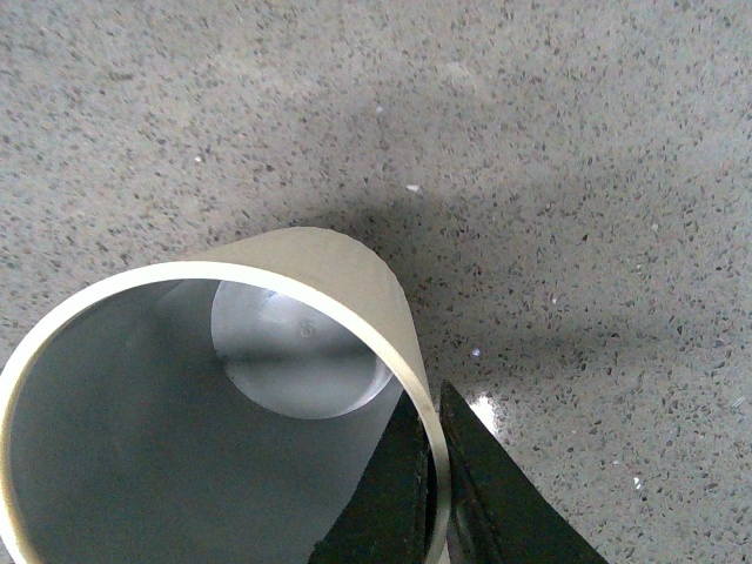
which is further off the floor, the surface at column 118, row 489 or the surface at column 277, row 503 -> The surface at column 118, row 489 is higher.
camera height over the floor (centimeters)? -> The camera is at 19.1 cm.
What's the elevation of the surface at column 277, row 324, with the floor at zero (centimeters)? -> It's 2.4 cm up.
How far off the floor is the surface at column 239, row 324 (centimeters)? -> It's 2.6 cm up.
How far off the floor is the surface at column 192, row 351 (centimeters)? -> It's 4.1 cm up.
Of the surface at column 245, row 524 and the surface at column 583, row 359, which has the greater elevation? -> It's the surface at column 245, row 524.
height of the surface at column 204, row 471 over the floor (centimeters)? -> Its height is 6.6 cm.
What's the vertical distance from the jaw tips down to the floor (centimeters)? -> I'd estimate 9.0 cm.
